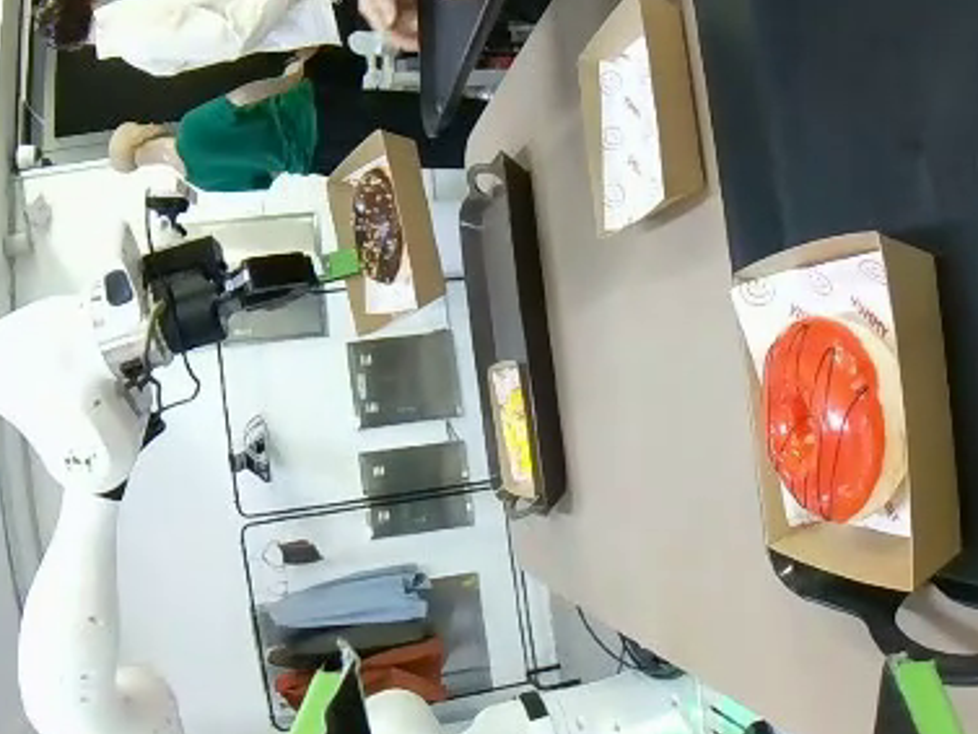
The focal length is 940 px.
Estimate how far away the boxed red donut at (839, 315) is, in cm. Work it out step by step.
Real size ≈ 14.7 cm
Opposite edges: (827, 240), (870, 582)
Size in pixels = √((870 − 827)² + (582 − 240)²) = 345 px
Depth = focal length × real size / size in pixels = 940 × 14.7 / 345 = 40.1 cm
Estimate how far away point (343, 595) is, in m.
4.366
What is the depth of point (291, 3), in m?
2.180
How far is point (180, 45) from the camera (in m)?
2.152
